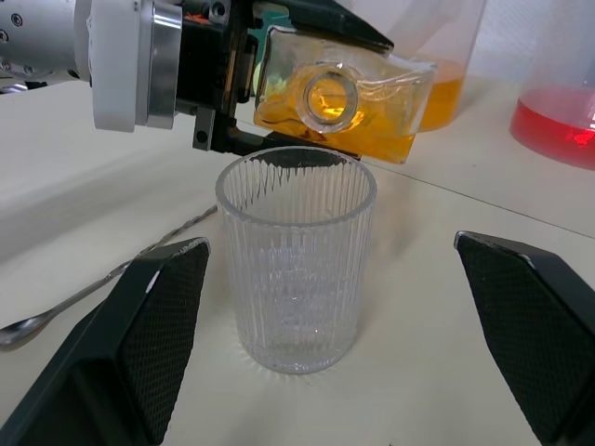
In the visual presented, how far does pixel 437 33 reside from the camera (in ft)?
1.237

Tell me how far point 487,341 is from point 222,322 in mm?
150

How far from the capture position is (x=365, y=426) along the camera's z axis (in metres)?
0.159

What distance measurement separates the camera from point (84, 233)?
270mm

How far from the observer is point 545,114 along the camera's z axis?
0.357 meters

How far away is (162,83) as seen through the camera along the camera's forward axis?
135 millimetres

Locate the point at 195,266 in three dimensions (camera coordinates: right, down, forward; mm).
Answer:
(-26, 12, 94)

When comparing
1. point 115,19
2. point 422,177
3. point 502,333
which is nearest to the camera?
point 502,333

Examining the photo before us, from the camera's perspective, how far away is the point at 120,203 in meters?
0.304

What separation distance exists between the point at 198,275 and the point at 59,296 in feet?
0.569

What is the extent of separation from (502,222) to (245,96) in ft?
0.714

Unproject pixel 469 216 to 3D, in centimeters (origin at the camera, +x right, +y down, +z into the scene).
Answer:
(13.8, -0.3, 29.1)

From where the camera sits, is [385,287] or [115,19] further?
[385,287]

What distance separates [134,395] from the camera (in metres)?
0.061

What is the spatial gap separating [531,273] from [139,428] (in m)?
0.079

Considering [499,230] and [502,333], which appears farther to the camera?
[499,230]

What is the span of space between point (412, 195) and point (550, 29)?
20.9cm

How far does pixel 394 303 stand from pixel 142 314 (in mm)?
177

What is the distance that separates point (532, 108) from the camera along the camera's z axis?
0.367 meters

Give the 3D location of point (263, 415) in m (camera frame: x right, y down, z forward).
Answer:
(-0.015, 0.089, 0.164)

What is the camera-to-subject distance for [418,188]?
1.069 feet

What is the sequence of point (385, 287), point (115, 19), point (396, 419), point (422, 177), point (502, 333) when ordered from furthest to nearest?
point (422, 177), point (385, 287), point (396, 419), point (115, 19), point (502, 333)

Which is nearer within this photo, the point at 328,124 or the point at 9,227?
the point at 328,124
